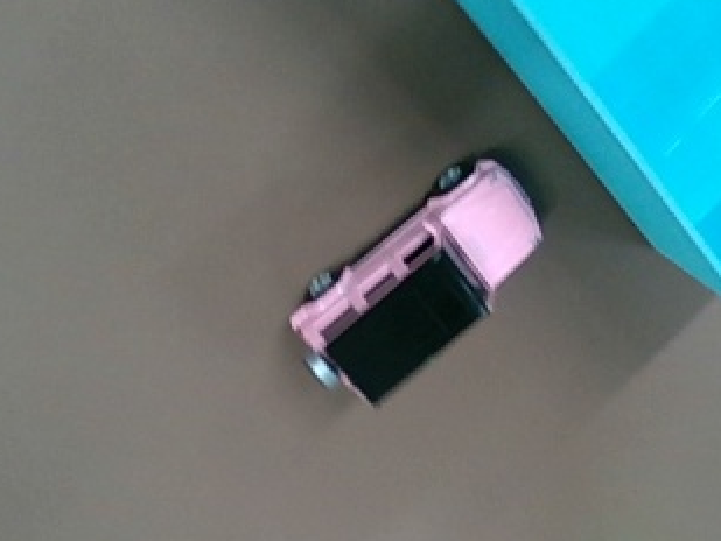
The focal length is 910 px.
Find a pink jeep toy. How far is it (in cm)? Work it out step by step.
Location: (386, 311)
Endpoints: (311, 368), (524, 193)
Size in the image = √((524 − 311)² + (368 − 193)²) = 276 px
Actual size ≈ 13.1 cm
Distance from the camera = focal length × actual size / size in the image = 910 × 13.1 / 276 = 43.2 cm
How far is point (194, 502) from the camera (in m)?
0.472
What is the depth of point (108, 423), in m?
0.440
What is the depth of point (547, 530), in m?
0.550
